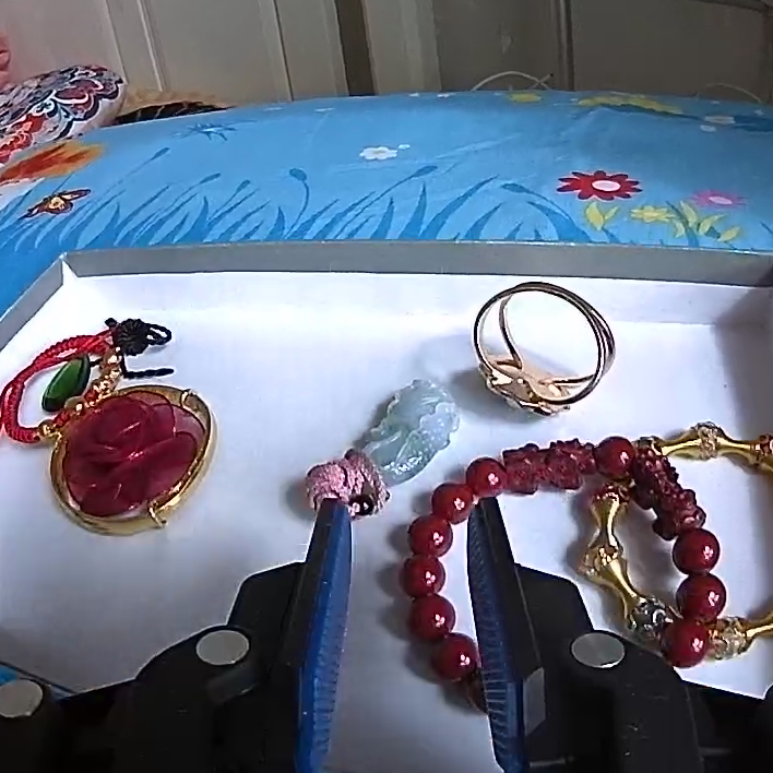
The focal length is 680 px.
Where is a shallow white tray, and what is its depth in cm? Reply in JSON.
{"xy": [294, 358], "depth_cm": 23.6}
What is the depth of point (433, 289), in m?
0.239
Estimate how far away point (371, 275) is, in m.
0.243
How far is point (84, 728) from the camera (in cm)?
6.8
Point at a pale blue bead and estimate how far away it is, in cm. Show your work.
Position in the image: (421, 417)
Opposite edges: (385, 406), (435, 456)
Size in pixels = √((435 - 385)² + (456 - 406)²) = 71 px
Real size ≈ 2.1 cm
Distance from the camera = focal length × real size / size in pixels = 680 × 2.1 / 71 = 20.1 cm
